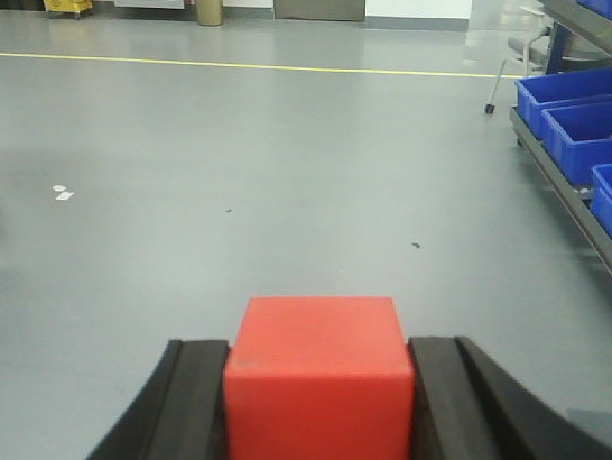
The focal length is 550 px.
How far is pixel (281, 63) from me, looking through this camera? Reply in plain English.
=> The distance from the camera to pixel (281, 63) comes out to 3.86 m.
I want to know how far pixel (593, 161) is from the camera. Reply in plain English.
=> The z-distance from the camera to pixel (593, 161) is 1.78 m.
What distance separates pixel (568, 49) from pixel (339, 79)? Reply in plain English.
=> The distance from pixel (568, 49) to pixel (339, 79) is 1.45 m.
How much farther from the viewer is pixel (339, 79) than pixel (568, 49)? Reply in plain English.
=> How much farther pixel (339, 79) is than pixel (568, 49) from the camera: 1.05 m.
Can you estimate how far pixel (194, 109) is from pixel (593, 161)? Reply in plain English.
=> A string stretched from pixel (593, 161) to pixel (194, 109) would measure 2.07 m.
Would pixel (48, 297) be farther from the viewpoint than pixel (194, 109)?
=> no
